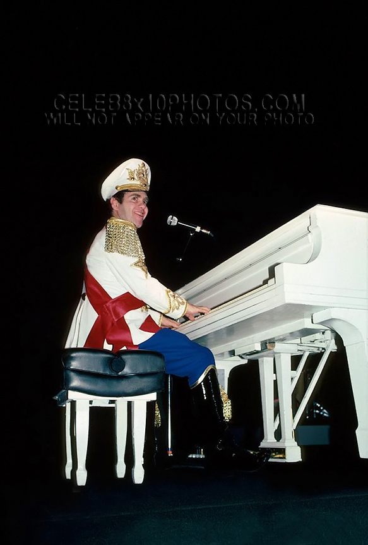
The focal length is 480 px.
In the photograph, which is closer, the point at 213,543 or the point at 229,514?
the point at 213,543

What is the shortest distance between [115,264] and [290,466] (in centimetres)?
155

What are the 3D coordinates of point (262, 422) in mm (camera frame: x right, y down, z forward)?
(468, 887, 2865)

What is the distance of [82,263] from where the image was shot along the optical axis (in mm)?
3211

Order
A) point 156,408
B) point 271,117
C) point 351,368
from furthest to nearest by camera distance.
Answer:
point 271,117 → point 156,408 → point 351,368

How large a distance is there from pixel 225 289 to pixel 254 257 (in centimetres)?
32

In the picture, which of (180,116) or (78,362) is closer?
(78,362)

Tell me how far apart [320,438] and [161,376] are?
6.84 ft

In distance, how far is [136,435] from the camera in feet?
6.20

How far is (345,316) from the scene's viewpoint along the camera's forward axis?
5.70 feet

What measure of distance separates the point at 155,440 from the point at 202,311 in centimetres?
82

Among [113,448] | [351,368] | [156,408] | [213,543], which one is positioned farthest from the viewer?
[113,448]

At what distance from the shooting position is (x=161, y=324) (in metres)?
2.46

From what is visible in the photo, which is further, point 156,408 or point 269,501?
point 156,408

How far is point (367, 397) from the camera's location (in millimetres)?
1659

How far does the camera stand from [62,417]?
9.78 ft

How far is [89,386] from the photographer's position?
1860 mm

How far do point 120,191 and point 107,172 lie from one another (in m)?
1.43

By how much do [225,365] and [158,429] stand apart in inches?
26.1

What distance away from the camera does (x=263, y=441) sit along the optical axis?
2.53m

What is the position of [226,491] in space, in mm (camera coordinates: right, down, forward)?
(149, 757, 1676)

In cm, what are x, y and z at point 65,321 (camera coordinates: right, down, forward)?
(-75, 31, 307)

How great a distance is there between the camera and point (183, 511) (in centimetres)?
132
